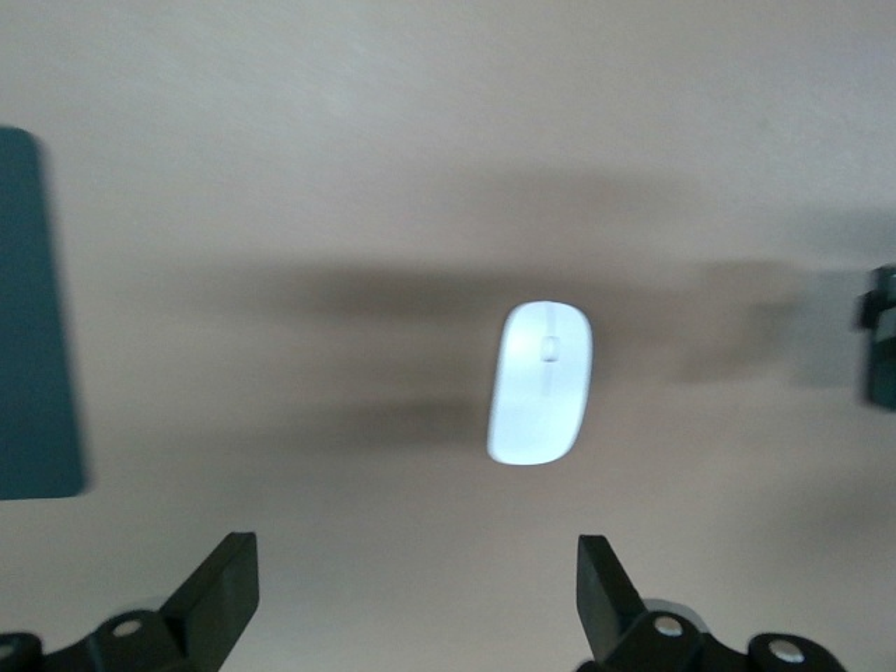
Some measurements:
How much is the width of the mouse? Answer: 0.062 meters
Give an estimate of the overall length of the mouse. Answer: 0.110 meters
